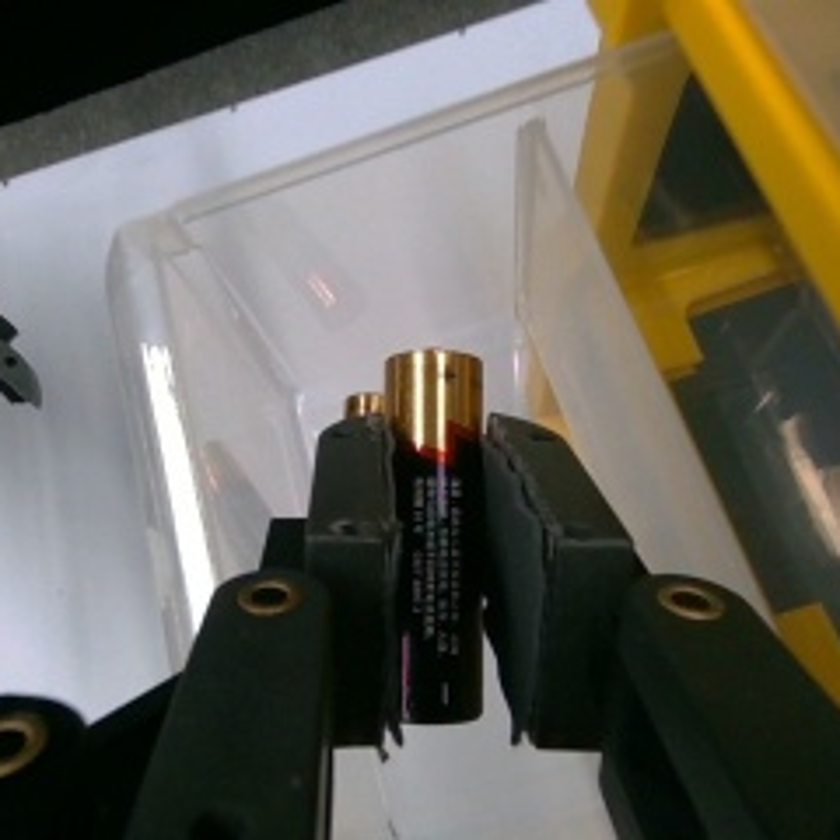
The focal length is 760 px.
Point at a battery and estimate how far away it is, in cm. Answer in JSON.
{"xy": [435, 376], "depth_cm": 10.8}
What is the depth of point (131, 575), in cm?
31.5
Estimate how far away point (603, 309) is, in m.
0.125
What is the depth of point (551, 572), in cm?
7.2
